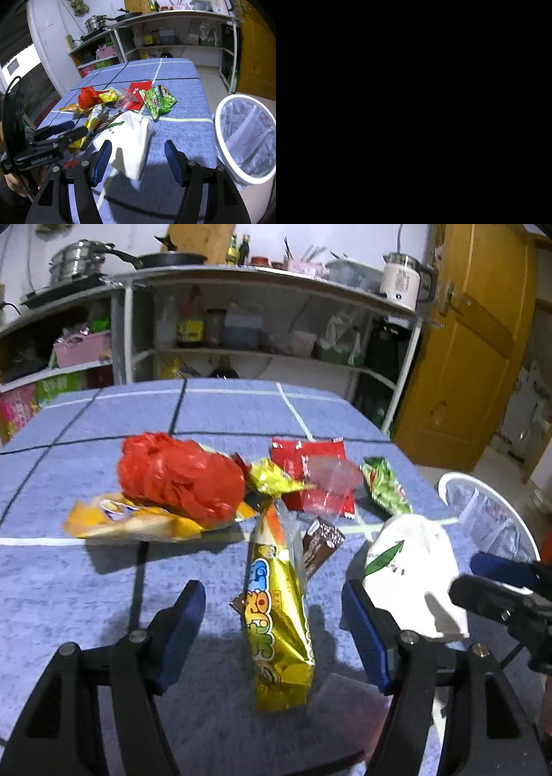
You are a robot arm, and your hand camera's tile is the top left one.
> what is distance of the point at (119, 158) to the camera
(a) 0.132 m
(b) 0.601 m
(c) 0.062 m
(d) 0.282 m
a
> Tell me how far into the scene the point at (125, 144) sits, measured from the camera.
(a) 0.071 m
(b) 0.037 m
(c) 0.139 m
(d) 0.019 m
c
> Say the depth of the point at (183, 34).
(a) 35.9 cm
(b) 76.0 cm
b
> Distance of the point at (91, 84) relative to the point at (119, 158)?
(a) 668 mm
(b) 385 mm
b
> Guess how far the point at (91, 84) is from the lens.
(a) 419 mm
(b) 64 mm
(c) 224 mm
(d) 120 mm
a
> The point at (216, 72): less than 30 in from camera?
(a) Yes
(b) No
b
